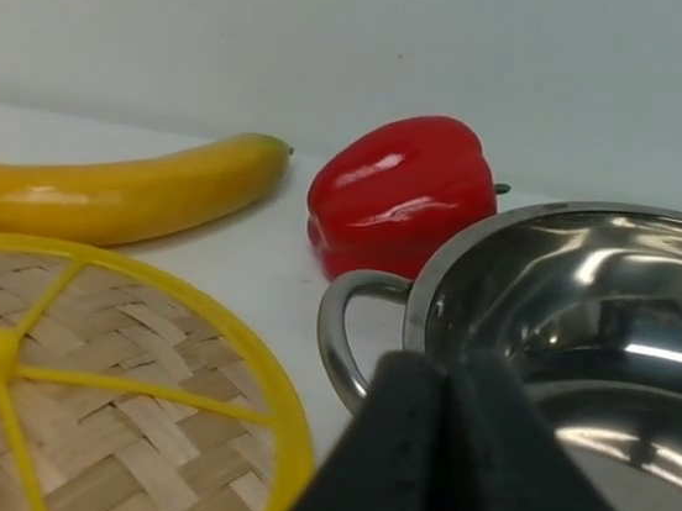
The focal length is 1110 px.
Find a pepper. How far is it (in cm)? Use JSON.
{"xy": [400, 189], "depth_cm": 50.7}
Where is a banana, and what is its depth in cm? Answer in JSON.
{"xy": [121, 201], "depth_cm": 50.0}
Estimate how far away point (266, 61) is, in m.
0.614
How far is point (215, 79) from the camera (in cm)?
61.8
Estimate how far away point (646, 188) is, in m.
0.667
